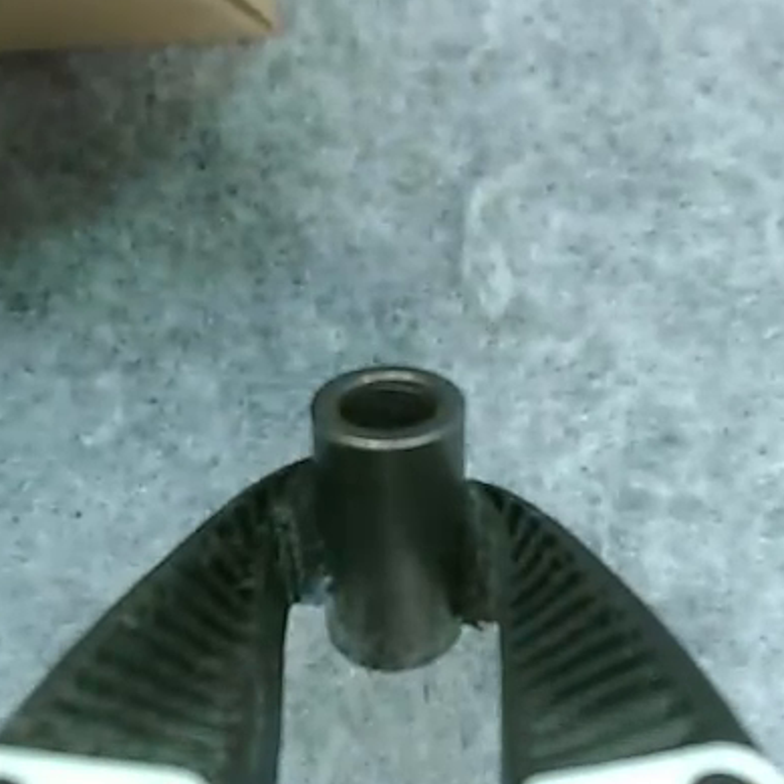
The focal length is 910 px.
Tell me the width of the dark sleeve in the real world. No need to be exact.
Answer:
2 cm
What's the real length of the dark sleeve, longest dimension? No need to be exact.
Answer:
4 cm
